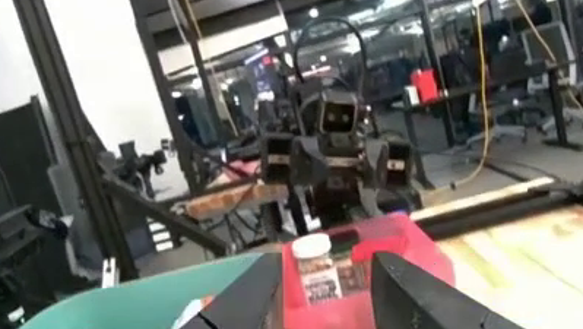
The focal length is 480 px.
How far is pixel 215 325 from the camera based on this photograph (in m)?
0.07

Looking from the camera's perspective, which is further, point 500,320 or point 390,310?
point 390,310

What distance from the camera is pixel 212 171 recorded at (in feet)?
7.84

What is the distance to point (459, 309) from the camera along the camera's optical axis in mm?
77

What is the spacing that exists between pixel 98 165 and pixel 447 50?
4.59 metres

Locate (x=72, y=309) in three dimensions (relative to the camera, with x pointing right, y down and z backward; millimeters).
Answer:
(-255, 168, -543)

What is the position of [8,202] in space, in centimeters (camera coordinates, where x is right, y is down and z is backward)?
(-198.3, 26.7, -330.5)

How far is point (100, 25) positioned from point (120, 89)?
364 millimetres

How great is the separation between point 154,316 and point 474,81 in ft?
15.69

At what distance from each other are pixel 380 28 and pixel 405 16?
10.56 inches

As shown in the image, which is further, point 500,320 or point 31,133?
point 31,133

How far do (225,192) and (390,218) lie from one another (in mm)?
1237

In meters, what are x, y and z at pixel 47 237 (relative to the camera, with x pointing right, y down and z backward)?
(-0.517, 0.155, -0.997)

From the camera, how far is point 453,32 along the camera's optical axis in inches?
188.63

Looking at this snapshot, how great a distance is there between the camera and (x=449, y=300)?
0.08m

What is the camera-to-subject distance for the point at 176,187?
2.23 metres

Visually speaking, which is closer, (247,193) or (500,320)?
(500,320)

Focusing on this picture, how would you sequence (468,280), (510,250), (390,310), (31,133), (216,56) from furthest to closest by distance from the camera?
(216,56), (31,133), (510,250), (468,280), (390,310)

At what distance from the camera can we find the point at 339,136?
604mm

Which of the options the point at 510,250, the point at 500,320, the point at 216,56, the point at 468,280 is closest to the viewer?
the point at 500,320

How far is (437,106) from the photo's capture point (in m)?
4.66

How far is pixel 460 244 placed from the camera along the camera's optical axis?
70.3 centimetres

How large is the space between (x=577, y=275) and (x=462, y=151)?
4545 millimetres
